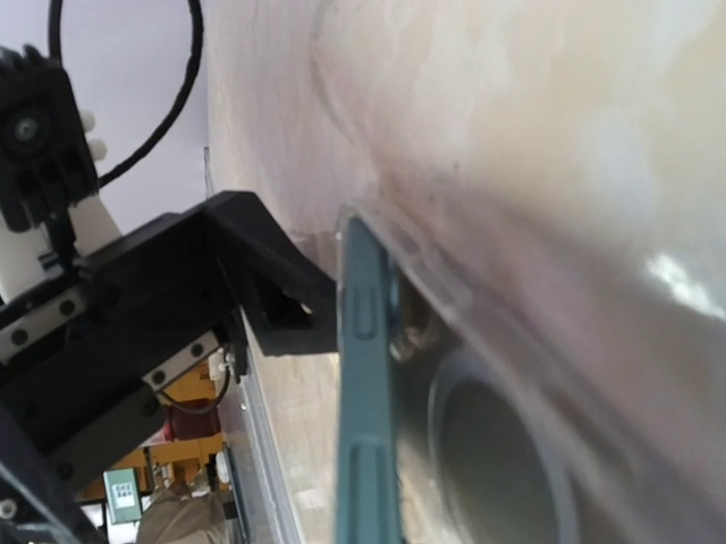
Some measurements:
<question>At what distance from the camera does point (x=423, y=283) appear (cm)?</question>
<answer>12.6</answer>
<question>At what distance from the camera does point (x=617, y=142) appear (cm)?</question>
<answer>7.3</answer>
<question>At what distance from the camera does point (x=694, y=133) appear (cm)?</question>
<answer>6.1</answer>
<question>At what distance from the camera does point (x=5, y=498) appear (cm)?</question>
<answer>15.8</answer>
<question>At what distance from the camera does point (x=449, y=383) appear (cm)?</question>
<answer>12.8</answer>
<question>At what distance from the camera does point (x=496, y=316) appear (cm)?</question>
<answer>10.7</answer>
